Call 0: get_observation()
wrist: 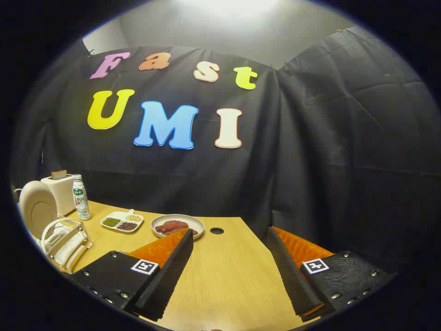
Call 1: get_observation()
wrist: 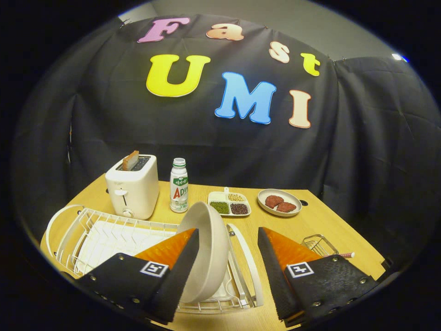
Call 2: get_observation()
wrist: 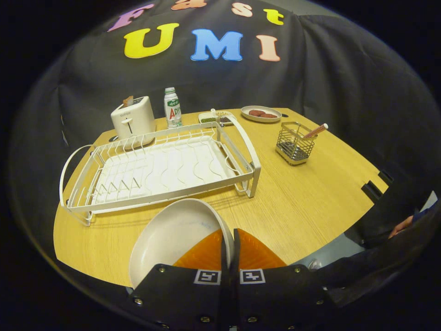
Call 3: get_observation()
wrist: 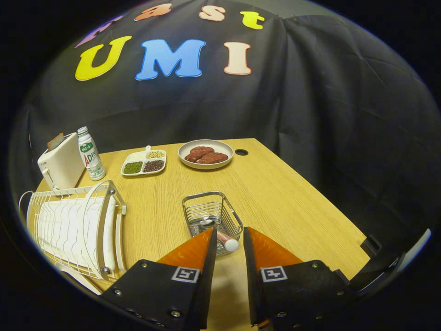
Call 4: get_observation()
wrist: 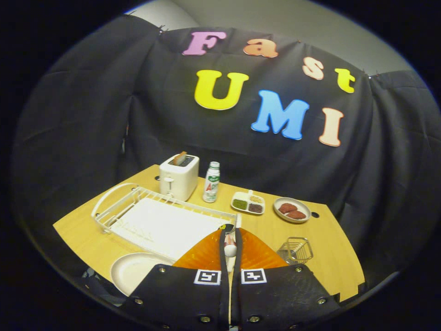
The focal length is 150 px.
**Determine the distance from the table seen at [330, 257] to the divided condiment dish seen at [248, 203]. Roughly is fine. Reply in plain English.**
As the crow flies, the table seen at [330, 257] to the divided condiment dish seen at [248, 203] is 45 cm.

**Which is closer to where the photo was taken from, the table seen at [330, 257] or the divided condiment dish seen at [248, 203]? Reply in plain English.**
Weighing the table seen at [330, 257] against the divided condiment dish seen at [248, 203] for camera distance, the nearer is the table.

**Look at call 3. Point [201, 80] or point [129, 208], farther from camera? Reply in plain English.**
Seen from the camera, of point [201, 80] and point [129, 208] the further one is point [201, 80].

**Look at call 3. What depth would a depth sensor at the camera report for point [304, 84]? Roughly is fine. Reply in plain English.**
Point [304, 84] appears at a camera distance of 69 cm.

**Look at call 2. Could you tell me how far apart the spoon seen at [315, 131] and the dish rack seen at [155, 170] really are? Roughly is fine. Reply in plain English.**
From the spoon seen at [315, 131] to the dish rack seen at [155, 170] it is 40 cm.

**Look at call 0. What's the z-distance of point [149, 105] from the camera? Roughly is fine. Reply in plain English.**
From the lens, point [149, 105] is about 76 cm away.

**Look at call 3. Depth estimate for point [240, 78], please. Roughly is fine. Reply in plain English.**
The z-distance from the camera to point [240, 78] is 73 cm.

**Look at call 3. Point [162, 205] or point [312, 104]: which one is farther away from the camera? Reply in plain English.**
Of the pair point [162, 205] and point [312, 104], the one farther out is point [312, 104].

